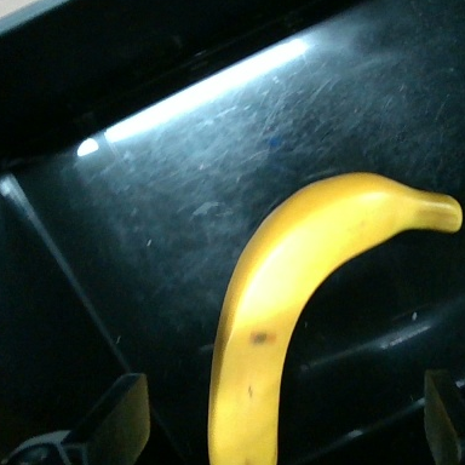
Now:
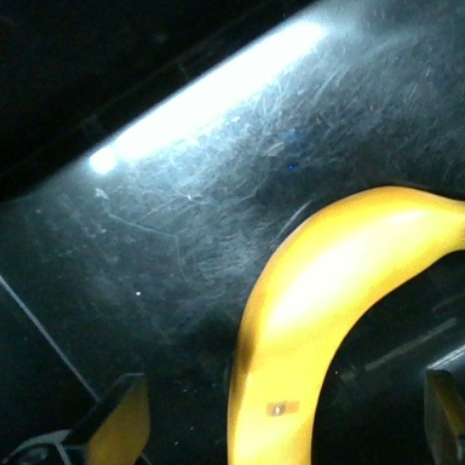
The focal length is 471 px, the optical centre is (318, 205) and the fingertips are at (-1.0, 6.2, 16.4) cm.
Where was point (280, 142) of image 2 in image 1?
[280, 130]
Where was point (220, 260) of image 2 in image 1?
[221, 221]
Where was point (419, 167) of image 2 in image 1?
[389, 162]
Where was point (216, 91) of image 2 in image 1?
[232, 84]
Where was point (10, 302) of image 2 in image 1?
[39, 241]
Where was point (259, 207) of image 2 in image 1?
[258, 181]
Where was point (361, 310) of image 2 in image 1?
[331, 268]
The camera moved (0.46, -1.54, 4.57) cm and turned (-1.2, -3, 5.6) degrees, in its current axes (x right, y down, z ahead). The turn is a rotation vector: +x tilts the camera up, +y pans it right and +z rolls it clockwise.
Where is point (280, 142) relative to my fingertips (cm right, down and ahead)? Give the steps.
In image 1: (280, 130)
Lens distortion: small
Corrected for the turn = (280, 130) rotated by (1.2, 3, -5.6) degrees = (297, 123)
Shift in y = 123 - 142 = -19 px
Pixels from centre = 123 - 205 = -82 px
Depth = (focal length * move down - pixels from centre * move ahead) / shift = (471 * (-1.54) - (-82) * 4.57) / (-19) = (-725.34 - (-374.74)) / (-19) = -350.6 / (-19) = 18.5 cm
Right of the camera = (x - centre x) * depth / focal length = (280 - 318) * 18.5 / 471 = -1.5 cm
Down from the camera = (y - centre y) * depth / focal length = (142 - 205) * 18.5 / 471 = -2.5 cm
Offset = (right, down, depth) - fingertips = (-1.5, -2.5, 18.5) - (-1.0, 6.2, 16.4) = (-0.5, -8.7, 2.1) cm
Between the fingers? no
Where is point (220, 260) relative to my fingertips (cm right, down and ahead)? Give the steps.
In image 1: (221, 221)
Lens distortion: small
Corrected for the turn = (221, 221) rotated by (1.2, 3, -5.6) degrees = (248, 219)
Shift in y = 219 - 260 = -41 px
Pixels from centre = 219 - 205 = 14 px
Depth = (focal length * move down - pixels from centre * move ahead) / shift = (471 * (-1.54) - 14 * 4.57) / (-41) = (-725.34 - 63.98) / (-41) = -789.32 / (-41) = 19.3 cm
Right of the camera = (x - centre x) * depth / focal length = (220 - 318) * 19.3 / 471 = -4.0 cm
Down from the camera = (y - centre y) * depth / focal length = (260 - 205) * 19.3 / 471 = 2.3 cm
Offset = (right, down, depth) - fingertips = (-4.0, 2.3, 19.3) - (-1.0, 6.2, 16.4) = (-3.0, -3.9, 2.9) cm
Between the fingers? no
